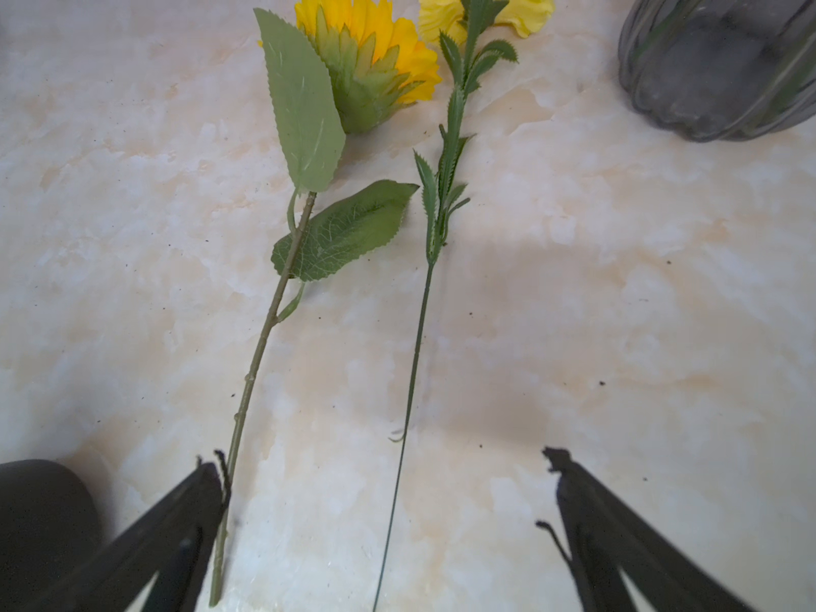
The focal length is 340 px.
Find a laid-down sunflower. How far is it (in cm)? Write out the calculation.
Location: (380, 62)
Opposite edges: (328, 68), (415, 29)
Size in pixels = sqrt((415 - 328)**2 + (68 - 29)**2) = 95 px
Physical size ~ 4.8 cm
Distance = focal length * physical size / size in pixels = 340 * 4.8 / 95 = 17.2 cm
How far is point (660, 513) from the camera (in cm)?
15.1
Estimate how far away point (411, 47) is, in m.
0.177
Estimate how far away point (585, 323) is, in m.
0.176
